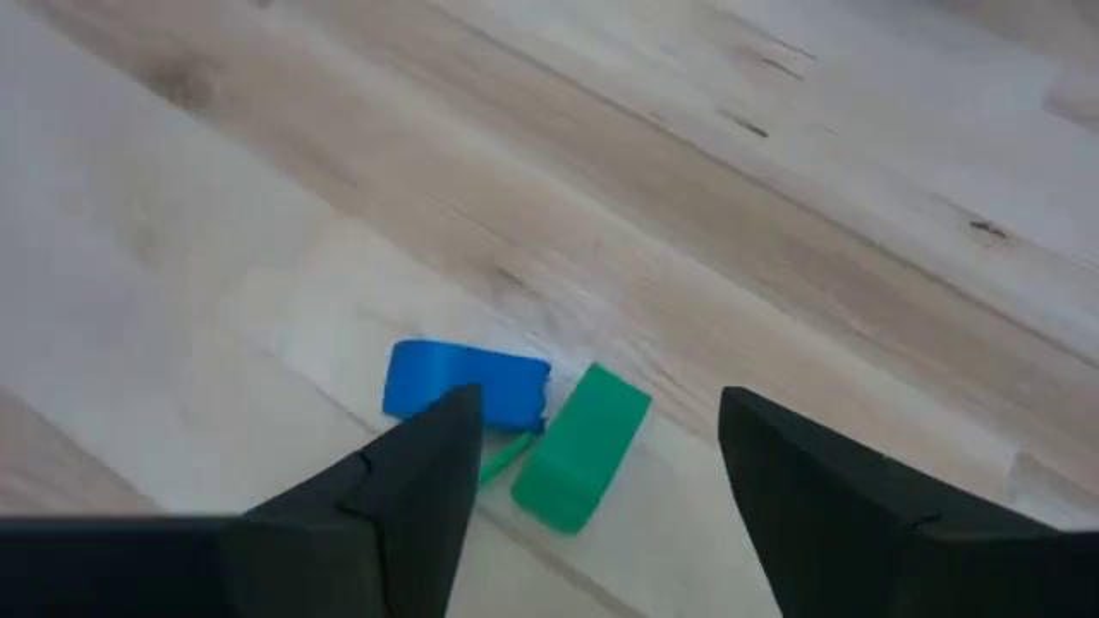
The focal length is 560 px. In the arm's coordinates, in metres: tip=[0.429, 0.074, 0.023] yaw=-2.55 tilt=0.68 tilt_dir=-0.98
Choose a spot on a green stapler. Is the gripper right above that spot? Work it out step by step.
Green stapler: at (581, 445)
Going straight down, the gripper lands at: (598, 418)
Gap right in the picture ≈ -0.004 m
Gap up in the picture ≈ -0.006 m
Picture right, in the arm's axes = (cos(yaw), sin(yaw)) = (cos(-2.55), sin(-2.55)) = (-0.830, -0.558)
Picture up, in the arm's axes = (-sin(yaw), cos(yaw)) = (0.558, -0.830)
Move = gap right * picture right + gap up * picture up = -0.004 * (-0.830, -0.558) + (-0.006) * (0.558, -0.830) = (0.000, 0.007) m
Goal = tip + move = (0.429, 0.074) + (0.000, 0.007) = (0.429, 0.081) m
Length of the move = sqrt(0.000^2 + 0.007^2) = 0.007 m
Lined up (within 0.02 m)? 0.007 < 0.02, so yes
